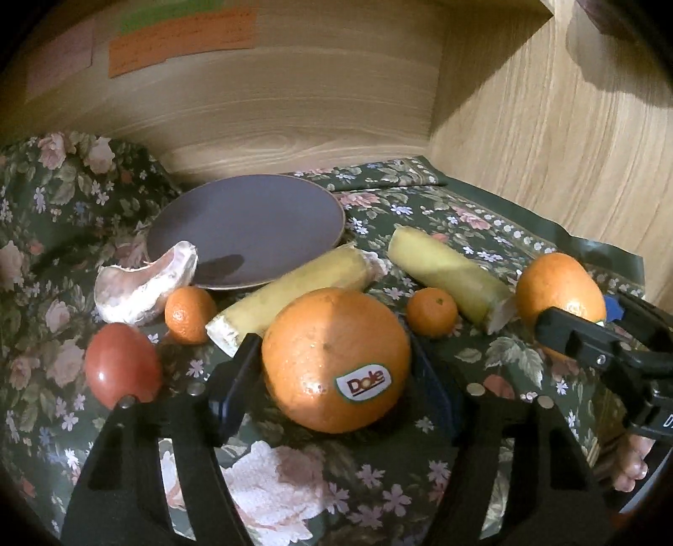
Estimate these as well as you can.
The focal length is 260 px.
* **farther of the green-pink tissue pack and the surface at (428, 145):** not in frame
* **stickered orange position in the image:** (335, 358)
